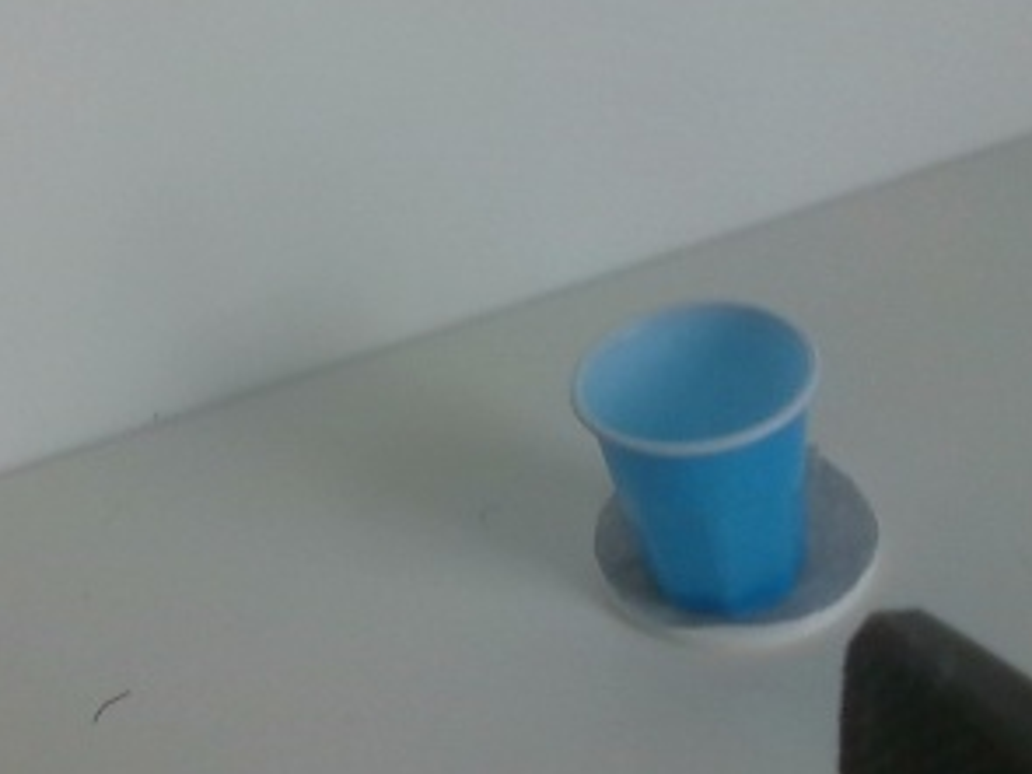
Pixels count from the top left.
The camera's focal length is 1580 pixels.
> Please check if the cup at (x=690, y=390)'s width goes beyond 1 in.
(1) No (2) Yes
2
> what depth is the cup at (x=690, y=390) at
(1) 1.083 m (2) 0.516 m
2
